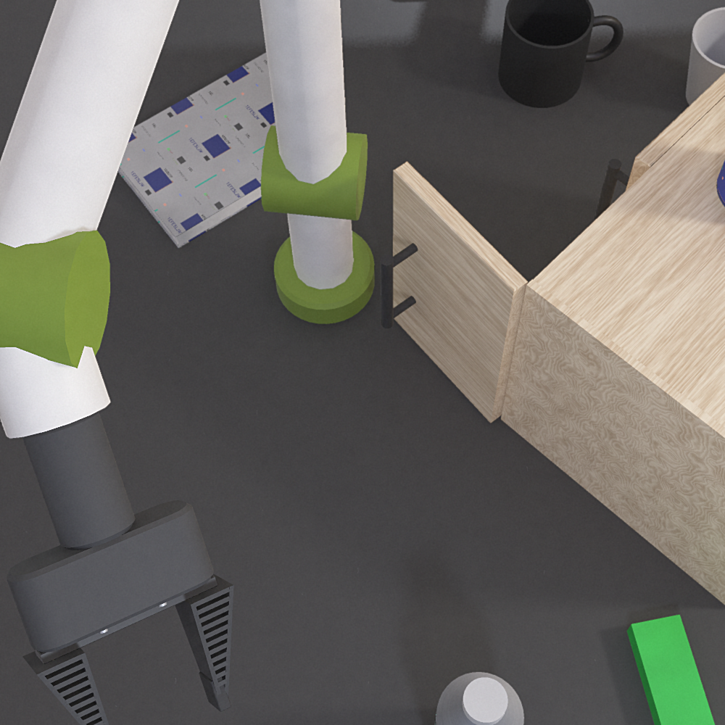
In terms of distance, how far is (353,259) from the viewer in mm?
1145

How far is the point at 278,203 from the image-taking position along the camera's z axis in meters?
0.999

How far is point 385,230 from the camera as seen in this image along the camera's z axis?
3.942 feet

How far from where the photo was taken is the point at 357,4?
133.9 cm

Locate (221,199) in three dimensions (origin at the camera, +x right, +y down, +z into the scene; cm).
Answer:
(-14.0, -16.2, 119.7)

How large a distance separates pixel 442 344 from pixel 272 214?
24.7 cm

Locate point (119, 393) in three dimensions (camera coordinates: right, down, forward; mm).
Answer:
(-226, 29, 1125)

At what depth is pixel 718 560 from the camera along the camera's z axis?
971 millimetres

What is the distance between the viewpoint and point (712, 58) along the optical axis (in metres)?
1.259

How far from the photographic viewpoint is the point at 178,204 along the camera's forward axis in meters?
1.196

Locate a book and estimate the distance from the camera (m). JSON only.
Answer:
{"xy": [203, 154], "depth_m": 1.224}

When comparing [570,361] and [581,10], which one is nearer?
[570,361]

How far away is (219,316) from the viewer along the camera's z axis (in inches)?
45.68

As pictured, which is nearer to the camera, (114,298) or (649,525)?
(649,525)

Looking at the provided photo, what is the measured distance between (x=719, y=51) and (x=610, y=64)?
11.2 cm

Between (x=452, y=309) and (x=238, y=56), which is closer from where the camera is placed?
(x=452, y=309)

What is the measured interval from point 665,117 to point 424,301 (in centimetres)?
38.8

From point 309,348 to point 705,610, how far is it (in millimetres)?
425
